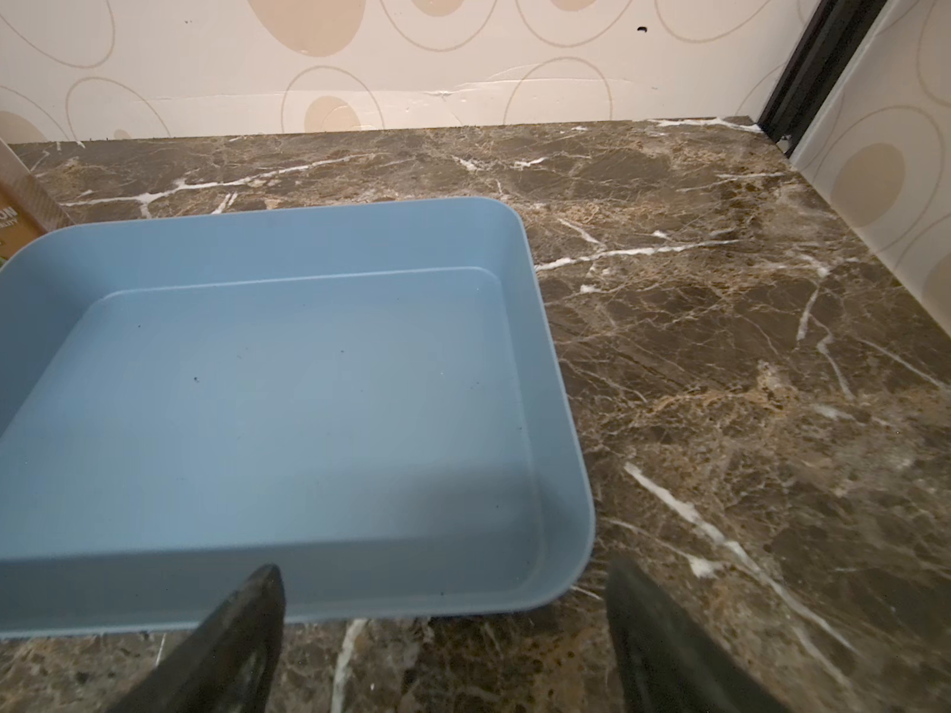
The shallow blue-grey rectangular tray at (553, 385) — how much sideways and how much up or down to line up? Right: 4.0 cm / up: 1.0 cm.
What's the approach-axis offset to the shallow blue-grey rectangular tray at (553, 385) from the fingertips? 6.8 cm.
